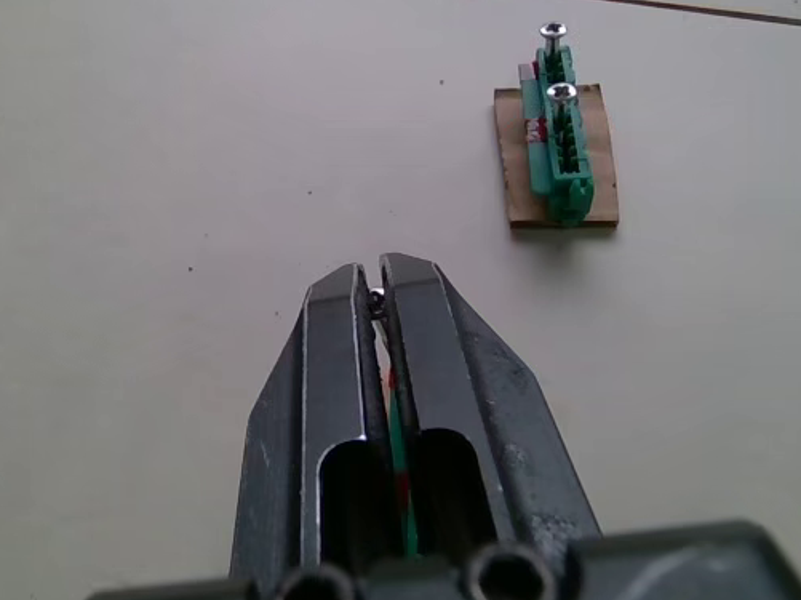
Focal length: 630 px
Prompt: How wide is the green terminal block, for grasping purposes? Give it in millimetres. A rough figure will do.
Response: 13 mm

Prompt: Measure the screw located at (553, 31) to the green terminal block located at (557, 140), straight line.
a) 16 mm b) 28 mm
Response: b)

